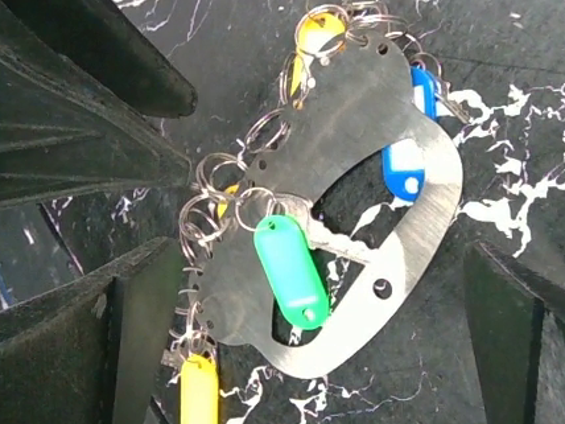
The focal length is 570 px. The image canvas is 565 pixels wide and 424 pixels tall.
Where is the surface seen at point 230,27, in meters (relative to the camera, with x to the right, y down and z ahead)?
(-0.023, -0.083, 0.258)

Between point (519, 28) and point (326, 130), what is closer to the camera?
point (519, 28)

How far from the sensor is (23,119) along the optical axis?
0.18m

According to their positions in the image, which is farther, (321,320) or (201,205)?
(201,205)

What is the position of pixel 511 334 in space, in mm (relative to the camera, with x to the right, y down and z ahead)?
(43, 23, 103)

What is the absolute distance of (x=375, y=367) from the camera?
22.0 cm

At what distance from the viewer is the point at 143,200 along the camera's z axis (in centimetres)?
30.0

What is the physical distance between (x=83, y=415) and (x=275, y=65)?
0.578 feet

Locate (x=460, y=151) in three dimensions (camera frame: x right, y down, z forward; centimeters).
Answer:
(6.2, -2.1, 19.5)

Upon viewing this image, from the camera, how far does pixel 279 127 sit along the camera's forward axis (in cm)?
24.2

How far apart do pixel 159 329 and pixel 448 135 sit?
0.12m

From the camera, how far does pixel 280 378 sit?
9.81 inches

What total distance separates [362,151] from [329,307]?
6.4 centimetres

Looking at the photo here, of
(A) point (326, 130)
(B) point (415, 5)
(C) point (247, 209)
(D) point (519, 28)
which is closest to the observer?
(D) point (519, 28)

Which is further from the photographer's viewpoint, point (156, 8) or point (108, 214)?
point (108, 214)

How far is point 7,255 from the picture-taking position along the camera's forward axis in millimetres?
386

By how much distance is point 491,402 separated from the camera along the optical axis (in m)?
0.12

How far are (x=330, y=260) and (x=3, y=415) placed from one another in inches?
6.44

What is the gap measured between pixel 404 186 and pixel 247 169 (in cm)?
7.6

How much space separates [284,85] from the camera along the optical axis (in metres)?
0.24

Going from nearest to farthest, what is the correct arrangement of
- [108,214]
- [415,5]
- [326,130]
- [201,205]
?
[415,5] < [326,130] < [201,205] < [108,214]

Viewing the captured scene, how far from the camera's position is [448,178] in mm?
196

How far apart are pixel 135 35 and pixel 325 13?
7.3cm
